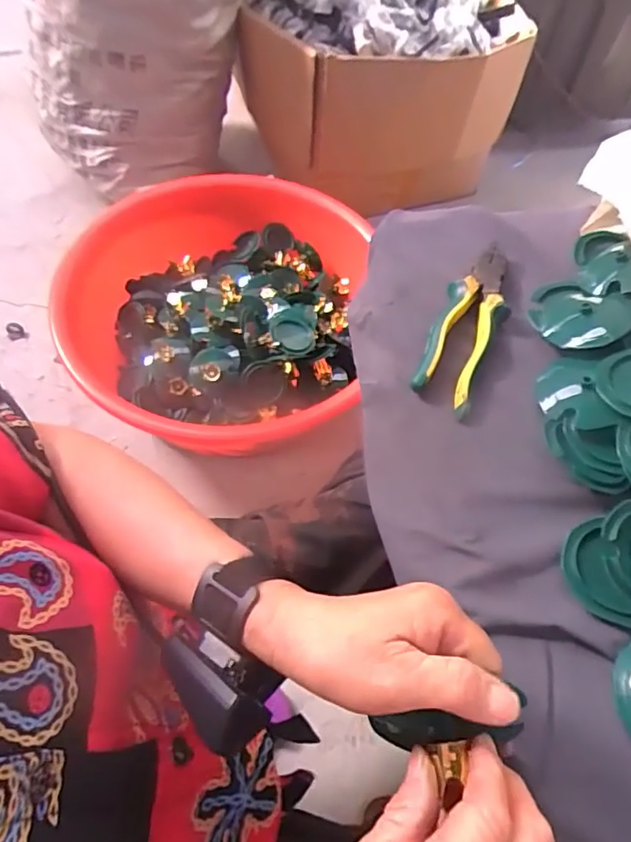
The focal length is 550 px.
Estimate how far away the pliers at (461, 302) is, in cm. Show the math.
Edge pixels: (506, 262), (452, 407)
Real size across the line of sight ≈ 14.0 cm
Size in the image = √((506 - 452)² + (407 - 262)²) = 155 px
Depth = focal length · real size / size in the image = 550 · 14.0 / 155 = 49.7 cm
